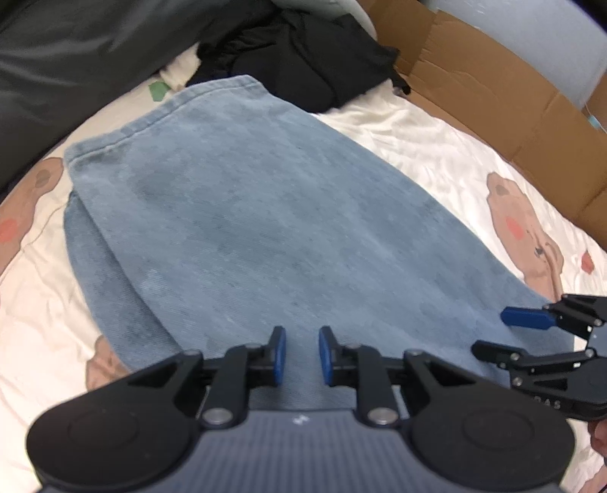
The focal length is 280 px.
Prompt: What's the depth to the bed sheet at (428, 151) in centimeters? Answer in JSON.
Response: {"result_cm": 34.5}

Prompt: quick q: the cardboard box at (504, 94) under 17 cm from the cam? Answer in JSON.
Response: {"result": false}

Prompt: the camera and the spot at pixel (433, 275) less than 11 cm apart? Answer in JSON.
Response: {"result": false}

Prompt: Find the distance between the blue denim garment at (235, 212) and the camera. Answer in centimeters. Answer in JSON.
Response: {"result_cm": 18.9}

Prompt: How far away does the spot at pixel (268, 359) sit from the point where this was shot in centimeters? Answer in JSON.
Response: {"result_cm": 9.8}

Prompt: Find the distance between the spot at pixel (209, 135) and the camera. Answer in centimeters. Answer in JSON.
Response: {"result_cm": 19.8}

